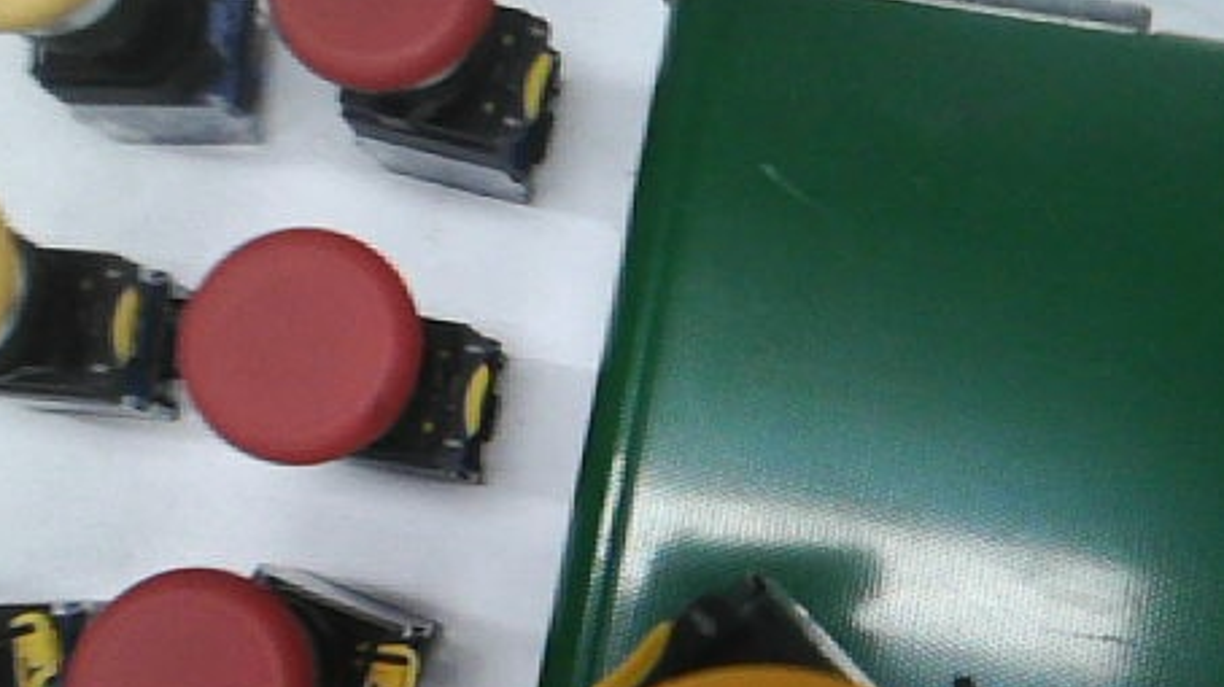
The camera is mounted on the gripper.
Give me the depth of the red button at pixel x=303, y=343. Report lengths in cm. approx. 21.1 cm
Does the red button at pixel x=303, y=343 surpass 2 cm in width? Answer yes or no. yes
